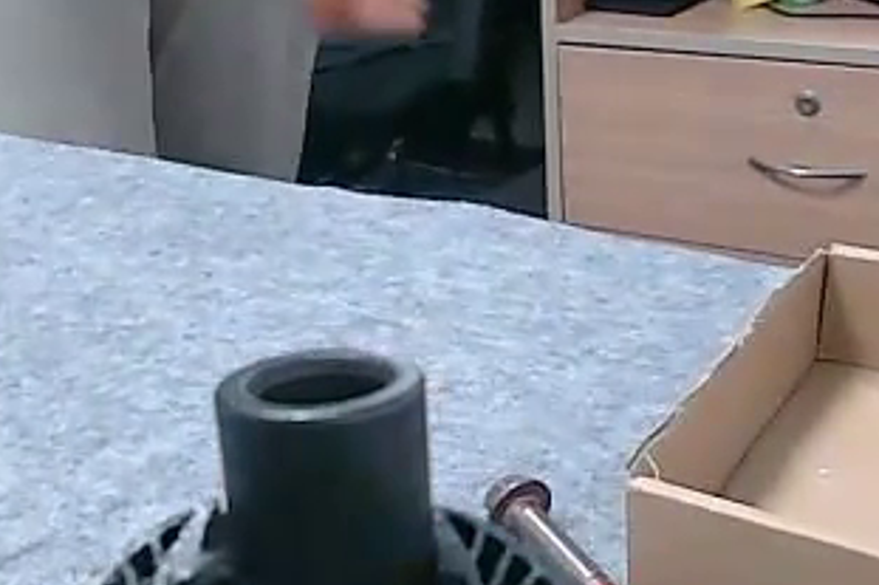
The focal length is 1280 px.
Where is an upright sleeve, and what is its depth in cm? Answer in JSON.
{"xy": [329, 507], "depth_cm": 11.5}
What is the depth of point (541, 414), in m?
0.403
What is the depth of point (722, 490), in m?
0.363
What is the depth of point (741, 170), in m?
1.169
